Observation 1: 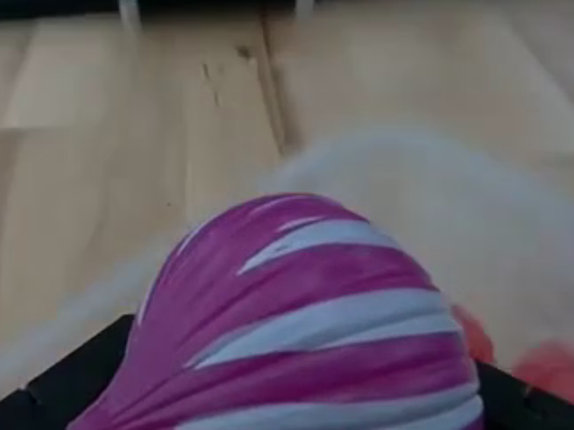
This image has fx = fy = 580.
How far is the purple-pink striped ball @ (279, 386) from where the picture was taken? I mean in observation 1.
~64 millimeters.
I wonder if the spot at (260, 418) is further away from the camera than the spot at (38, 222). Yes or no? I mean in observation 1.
No.
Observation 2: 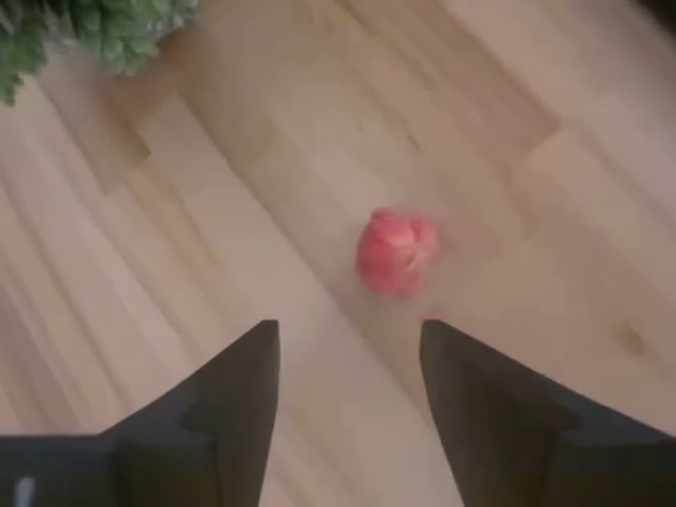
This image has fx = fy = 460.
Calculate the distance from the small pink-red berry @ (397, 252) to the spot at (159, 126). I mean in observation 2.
~110 millimeters.
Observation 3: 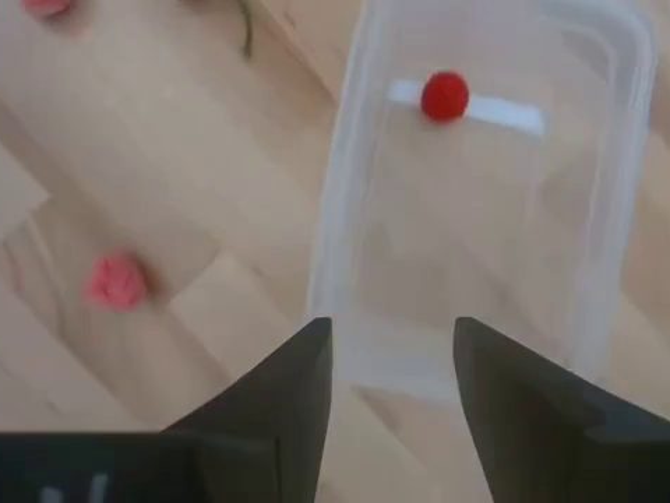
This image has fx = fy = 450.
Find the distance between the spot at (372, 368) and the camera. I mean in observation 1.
~66 millimeters.
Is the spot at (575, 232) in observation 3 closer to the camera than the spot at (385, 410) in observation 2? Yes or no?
No.
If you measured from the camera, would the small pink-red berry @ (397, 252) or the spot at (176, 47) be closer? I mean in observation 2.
The small pink-red berry @ (397, 252).
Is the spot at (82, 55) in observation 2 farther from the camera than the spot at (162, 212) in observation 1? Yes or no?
No.
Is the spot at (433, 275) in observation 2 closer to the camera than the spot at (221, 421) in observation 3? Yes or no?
No.
